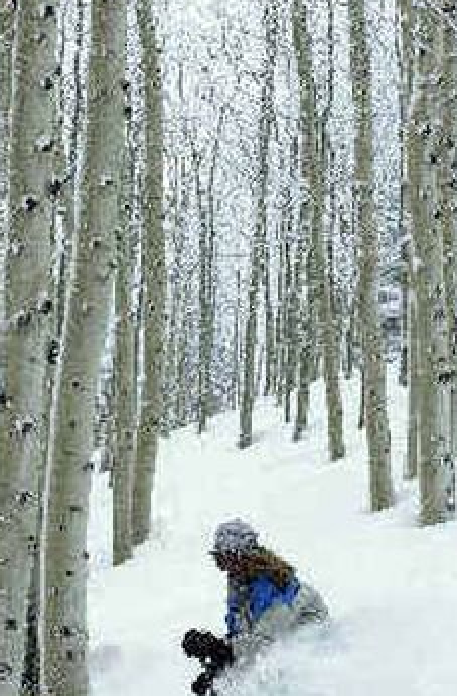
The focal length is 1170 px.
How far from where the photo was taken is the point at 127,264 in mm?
14835

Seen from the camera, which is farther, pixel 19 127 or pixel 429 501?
pixel 429 501

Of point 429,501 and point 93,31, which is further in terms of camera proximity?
point 429,501

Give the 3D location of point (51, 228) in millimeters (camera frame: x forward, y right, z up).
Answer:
(5408, -815, 550)

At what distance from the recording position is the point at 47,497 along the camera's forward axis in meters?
6.56

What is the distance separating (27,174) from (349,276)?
84.1 feet

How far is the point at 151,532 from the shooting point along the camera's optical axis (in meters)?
13.3

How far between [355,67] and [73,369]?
6.67 meters

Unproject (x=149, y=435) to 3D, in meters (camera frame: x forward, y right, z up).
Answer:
(12.83, -0.86, -0.96)

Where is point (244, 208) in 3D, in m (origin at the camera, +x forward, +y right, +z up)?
(34.97, 0.47, 4.14)

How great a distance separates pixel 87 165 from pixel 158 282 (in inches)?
257

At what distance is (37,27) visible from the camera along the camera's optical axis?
526 centimetres

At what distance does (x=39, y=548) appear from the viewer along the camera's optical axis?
7238 millimetres

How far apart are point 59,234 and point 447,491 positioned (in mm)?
4735

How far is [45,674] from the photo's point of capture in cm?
660

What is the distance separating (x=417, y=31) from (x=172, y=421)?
25.3 meters

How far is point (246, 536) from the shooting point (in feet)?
18.9

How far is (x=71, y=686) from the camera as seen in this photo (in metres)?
6.59

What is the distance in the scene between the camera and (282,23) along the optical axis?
21.7 meters

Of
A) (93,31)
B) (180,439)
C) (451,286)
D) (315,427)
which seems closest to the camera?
(93,31)

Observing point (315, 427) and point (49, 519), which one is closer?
point (49, 519)

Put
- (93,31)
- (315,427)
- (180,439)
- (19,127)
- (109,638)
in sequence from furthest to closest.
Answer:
1. (180,439)
2. (315,427)
3. (109,638)
4. (93,31)
5. (19,127)

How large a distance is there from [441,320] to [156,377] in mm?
4456
